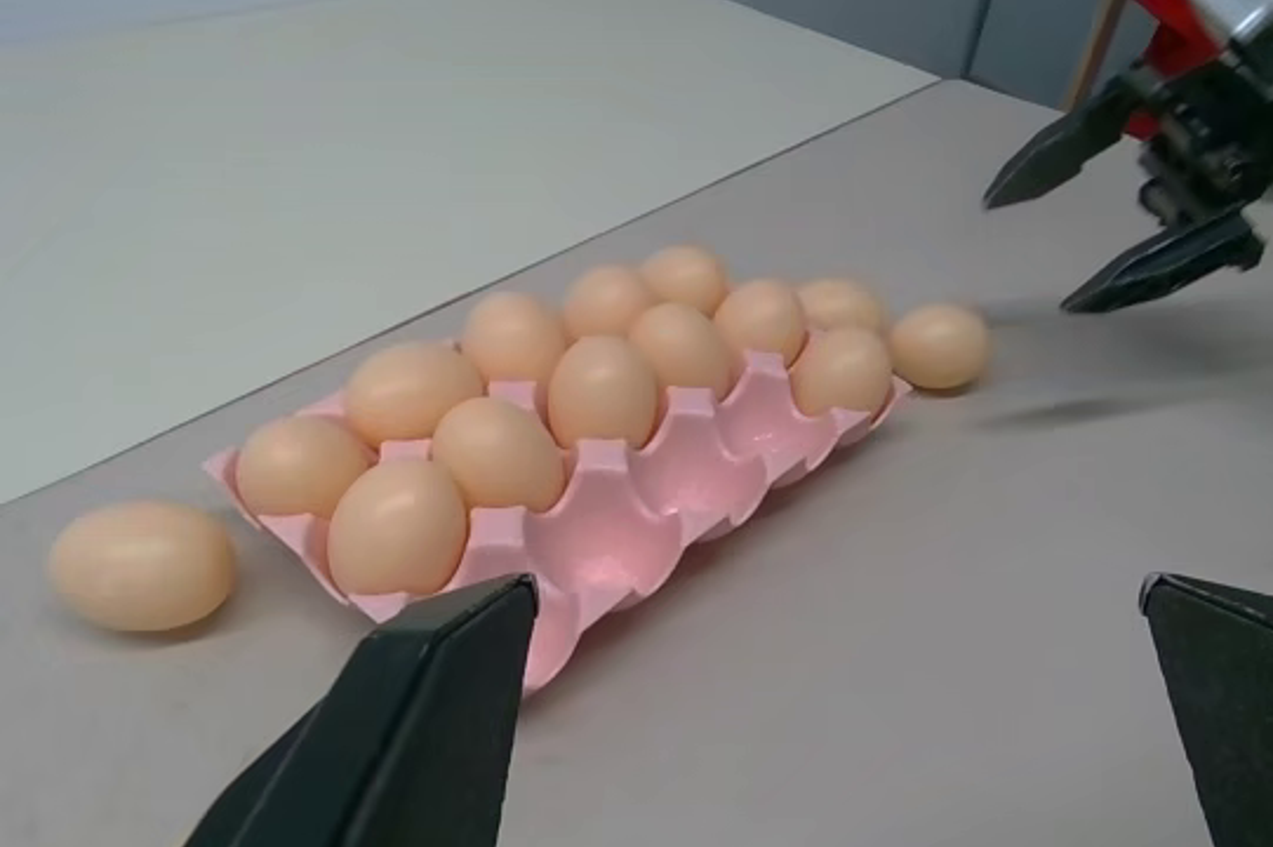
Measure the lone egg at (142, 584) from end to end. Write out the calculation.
Physical size ≈ 3.7 cm
Edge pixels: (142, 502), (142, 631)
Size in pixels = 631 - 502 = 129 px
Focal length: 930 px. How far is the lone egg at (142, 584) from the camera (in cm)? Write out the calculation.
Depth = focal length * physical size / size in pixels = 930 * 3.7 / 129 = 26.7 cm
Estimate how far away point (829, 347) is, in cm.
36.4
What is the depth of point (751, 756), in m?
0.27
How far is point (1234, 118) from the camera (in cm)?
36.1
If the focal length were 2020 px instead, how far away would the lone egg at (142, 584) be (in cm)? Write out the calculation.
Depth = focal length * physical size / size in pixels = 2020 * 3.7 / 129 = 57.9 cm
